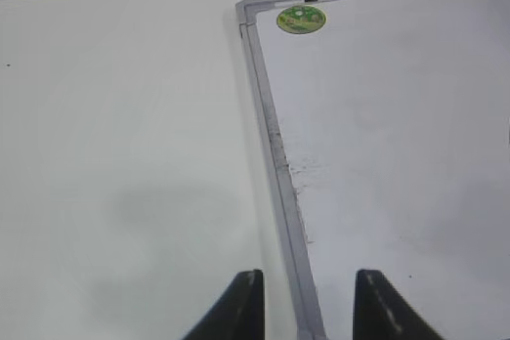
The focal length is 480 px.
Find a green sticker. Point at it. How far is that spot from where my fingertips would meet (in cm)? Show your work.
Where the fingertips would meet: pixel (311, 320), depth ≈ 12.0 cm
Green sticker: pixel (298, 19), depth ≈ 53.3 cm
Forward = object depth − fingertip depth = 53.3 − 12.0 = 41.3 cm
Right of the fingertips ≈ -0.5 cm
Down from the fingertips ≈ -21.1 cm
Distance = √(forward² + right² + down²) = √(41.3² + (-0.5)² + (-21.1)²) = 46.4 cm
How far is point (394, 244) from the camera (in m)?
0.345
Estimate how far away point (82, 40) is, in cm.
53.1
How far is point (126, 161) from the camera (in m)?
0.416
